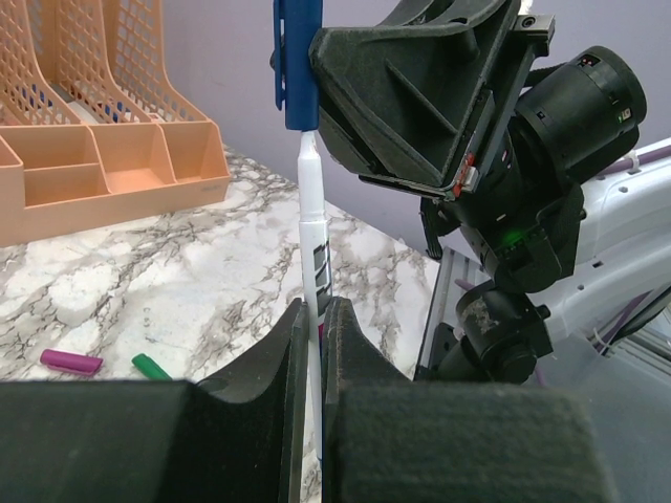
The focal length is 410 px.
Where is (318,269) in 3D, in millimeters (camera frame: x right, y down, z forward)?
(-7, 4, 136)

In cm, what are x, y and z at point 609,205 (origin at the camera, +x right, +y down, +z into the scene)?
(19.3, -3.6, 29.0)

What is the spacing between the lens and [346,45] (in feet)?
0.419

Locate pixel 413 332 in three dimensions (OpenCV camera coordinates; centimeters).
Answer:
(9.5, 9.7, 52.5)

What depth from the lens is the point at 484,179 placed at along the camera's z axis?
23.1cm

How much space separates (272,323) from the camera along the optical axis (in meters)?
0.442

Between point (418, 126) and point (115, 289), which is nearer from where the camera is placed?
point (418, 126)

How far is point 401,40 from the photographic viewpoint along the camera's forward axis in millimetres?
149

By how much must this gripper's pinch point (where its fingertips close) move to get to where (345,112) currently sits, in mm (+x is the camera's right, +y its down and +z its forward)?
(9, -68, -7)

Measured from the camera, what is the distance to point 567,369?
1.945 feet

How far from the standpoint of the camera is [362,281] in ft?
1.851

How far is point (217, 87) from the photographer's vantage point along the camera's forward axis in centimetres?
70.5

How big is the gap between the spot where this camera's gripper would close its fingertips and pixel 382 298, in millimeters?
410

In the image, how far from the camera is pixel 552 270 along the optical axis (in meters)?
0.288

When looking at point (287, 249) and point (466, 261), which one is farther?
point (466, 261)

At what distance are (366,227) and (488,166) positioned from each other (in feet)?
1.613

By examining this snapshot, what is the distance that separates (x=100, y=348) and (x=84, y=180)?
191mm

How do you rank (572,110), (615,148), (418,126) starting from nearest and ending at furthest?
(418,126)
(572,110)
(615,148)

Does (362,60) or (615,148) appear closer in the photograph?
(362,60)

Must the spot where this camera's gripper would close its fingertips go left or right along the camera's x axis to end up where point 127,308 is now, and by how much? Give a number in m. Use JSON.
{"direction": "left", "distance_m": 0.192}

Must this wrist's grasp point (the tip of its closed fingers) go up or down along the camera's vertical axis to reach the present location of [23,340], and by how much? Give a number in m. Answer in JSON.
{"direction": "down", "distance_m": 0.048}

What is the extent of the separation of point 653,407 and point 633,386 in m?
0.036

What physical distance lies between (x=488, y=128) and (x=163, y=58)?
54.2 cm

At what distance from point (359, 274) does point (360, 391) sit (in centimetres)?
54.1

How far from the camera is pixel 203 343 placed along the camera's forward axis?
390mm

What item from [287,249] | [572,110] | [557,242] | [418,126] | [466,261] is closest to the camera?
[418,126]

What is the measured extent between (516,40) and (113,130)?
0.425 metres
